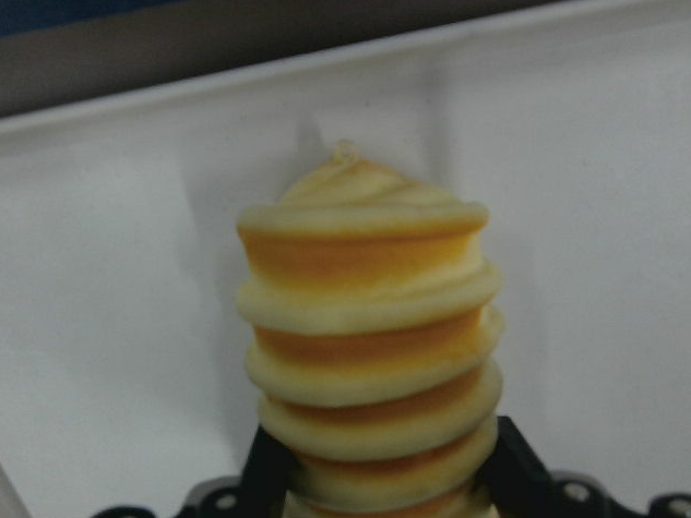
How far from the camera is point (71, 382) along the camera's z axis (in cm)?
15.7

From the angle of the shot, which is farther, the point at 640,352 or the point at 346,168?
the point at 640,352

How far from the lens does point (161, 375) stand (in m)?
0.158

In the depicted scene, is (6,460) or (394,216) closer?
(394,216)

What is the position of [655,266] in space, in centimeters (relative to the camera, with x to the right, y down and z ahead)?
(9.1, 0.2, 14.9)

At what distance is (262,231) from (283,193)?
30mm

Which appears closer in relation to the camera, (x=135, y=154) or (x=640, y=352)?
(x=135, y=154)

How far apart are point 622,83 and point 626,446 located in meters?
0.122

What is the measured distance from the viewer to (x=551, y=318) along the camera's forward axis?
0.155m

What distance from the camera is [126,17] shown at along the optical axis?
0.122 m

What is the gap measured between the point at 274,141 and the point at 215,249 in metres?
0.035

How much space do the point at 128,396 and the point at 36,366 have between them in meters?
0.028

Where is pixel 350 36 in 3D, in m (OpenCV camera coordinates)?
(0.001, -0.055, 0.125)

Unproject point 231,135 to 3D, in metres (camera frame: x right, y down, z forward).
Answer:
(-0.029, -0.032, 0.131)

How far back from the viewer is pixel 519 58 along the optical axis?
126 mm

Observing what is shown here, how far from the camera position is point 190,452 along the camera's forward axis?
0.555 feet

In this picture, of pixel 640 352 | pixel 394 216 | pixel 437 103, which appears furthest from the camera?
pixel 640 352

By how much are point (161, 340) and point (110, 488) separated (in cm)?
6.3

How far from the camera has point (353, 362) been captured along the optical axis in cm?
10.9

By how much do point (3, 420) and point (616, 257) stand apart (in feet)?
0.642

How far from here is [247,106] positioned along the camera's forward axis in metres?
0.128

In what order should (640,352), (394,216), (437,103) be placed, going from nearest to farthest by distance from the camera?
(394,216) → (437,103) → (640,352)

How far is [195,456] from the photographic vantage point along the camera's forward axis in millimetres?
170
